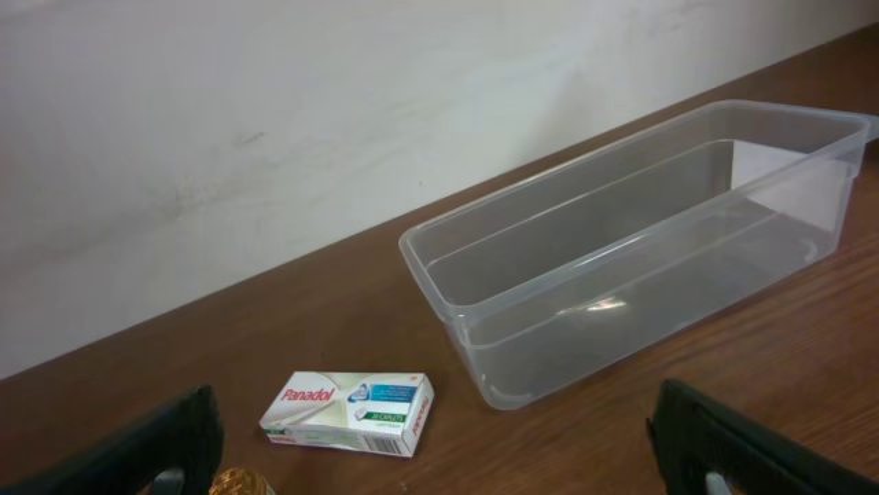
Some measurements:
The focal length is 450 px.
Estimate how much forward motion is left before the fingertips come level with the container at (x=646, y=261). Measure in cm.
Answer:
17.0 centimeters
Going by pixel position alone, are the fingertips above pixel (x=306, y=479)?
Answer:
yes
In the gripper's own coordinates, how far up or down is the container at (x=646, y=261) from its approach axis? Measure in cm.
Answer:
5.5 centimeters down
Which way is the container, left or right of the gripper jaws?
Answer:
right
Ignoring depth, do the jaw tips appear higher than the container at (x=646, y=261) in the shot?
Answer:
no
